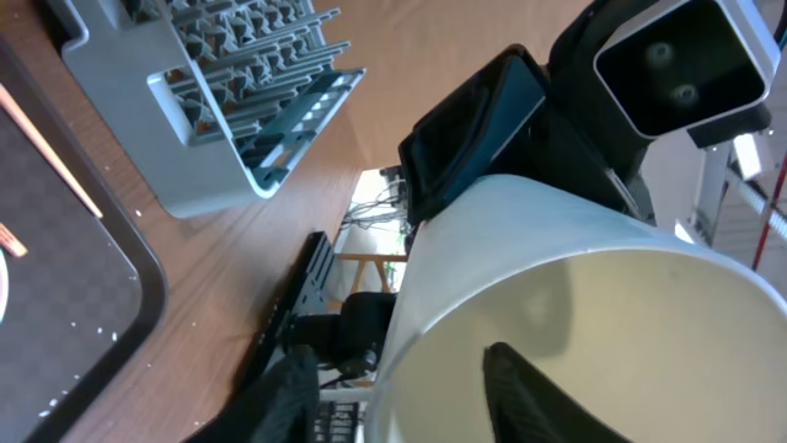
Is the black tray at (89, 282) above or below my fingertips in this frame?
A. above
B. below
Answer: A.
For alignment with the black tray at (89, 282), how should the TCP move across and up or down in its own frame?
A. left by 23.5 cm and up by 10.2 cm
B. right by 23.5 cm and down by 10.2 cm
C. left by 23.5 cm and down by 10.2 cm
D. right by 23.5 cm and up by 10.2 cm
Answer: C.
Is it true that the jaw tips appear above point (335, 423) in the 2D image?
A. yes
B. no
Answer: A.
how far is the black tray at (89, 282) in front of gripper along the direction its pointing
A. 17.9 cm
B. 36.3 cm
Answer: A.
